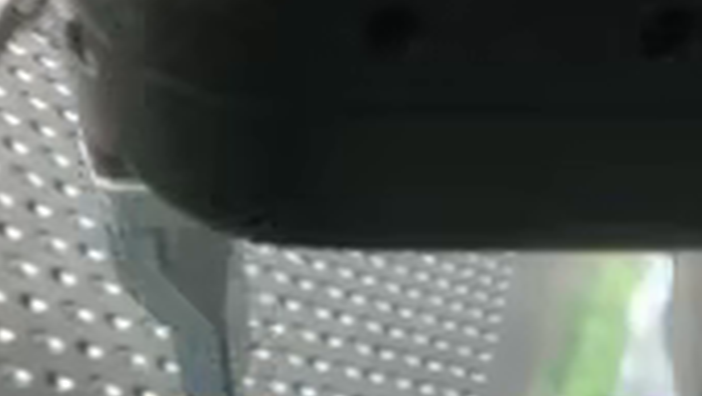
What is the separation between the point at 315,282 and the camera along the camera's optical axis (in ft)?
1.542

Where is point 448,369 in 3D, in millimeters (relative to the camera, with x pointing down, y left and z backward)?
(68, -38, -492)

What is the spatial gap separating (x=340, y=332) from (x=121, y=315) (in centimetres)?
10.4

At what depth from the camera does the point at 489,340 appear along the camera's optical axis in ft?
1.767

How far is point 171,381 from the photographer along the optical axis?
36.5cm

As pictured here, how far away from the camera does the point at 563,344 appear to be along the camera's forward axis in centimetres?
59.6

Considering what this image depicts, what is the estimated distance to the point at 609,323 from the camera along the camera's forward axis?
659 millimetres

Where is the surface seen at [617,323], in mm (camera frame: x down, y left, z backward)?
(68, -143, -670)

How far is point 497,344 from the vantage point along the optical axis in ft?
1.781

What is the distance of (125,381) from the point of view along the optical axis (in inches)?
13.82

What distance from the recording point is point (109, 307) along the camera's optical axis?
0.372m

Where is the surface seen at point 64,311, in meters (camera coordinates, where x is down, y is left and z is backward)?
(0.032, 0.082, -0.358)

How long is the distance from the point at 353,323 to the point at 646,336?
0.277 metres

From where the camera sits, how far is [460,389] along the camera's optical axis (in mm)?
485
